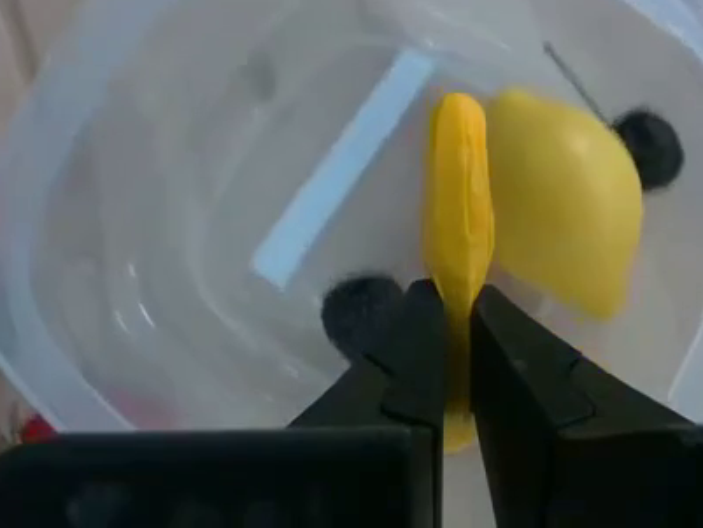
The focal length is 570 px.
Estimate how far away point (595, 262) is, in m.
0.135
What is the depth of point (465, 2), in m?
0.190
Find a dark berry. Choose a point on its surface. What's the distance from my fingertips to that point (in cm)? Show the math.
Where the fingertips would meet: at (469, 308), depth ≈ 10.9 cm
Dark berry: at (647, 132), depth ≈ 15.8 cm
Forward = object depth - fingertip depth = 15.8 - 10.9 = 4.9 cm
Right of the fingertips ≈ 5.4 cm
Down from the fingertips ≈ -4.0 cm
Distance = √(forward² + right² + down²) = √(4.9² + 5.4² + (-4.0)²) = 8.3 cm
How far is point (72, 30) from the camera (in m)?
0.188
